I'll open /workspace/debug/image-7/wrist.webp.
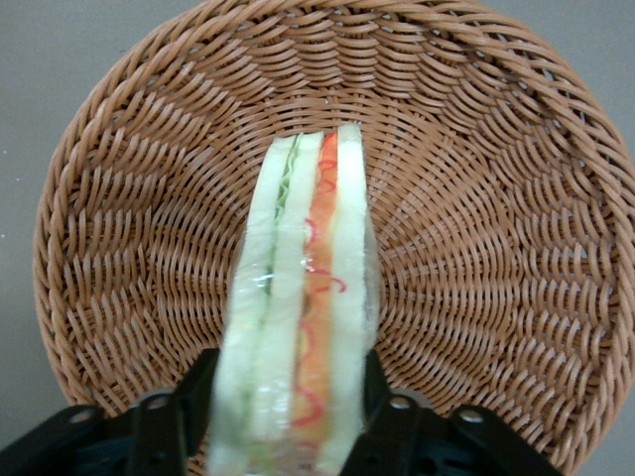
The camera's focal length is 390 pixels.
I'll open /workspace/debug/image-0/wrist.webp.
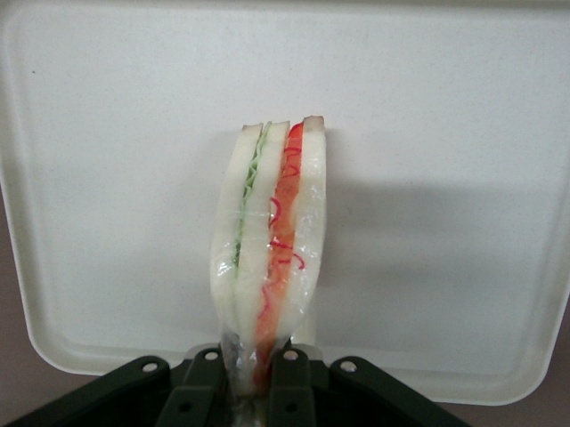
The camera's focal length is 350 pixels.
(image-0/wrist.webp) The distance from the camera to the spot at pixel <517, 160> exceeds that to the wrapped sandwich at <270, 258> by 7.1 cm.
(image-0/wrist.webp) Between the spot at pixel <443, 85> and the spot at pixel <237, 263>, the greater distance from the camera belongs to the spot at pixel <443, 85>.
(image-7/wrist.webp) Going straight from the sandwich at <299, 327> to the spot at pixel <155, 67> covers 12.9 cm.
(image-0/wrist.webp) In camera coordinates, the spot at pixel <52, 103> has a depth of 22.4 cm.
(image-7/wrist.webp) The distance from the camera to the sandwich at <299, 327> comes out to 13.0 cm.
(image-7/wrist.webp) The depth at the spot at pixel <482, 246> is 21.2 cm.
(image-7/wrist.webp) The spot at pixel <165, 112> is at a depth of 18.8 cm.
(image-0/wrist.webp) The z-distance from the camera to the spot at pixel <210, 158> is 22.7 cm.
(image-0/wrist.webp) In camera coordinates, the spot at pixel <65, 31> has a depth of 21.2 cm.
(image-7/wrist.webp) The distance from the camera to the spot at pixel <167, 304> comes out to 23.3 cm.
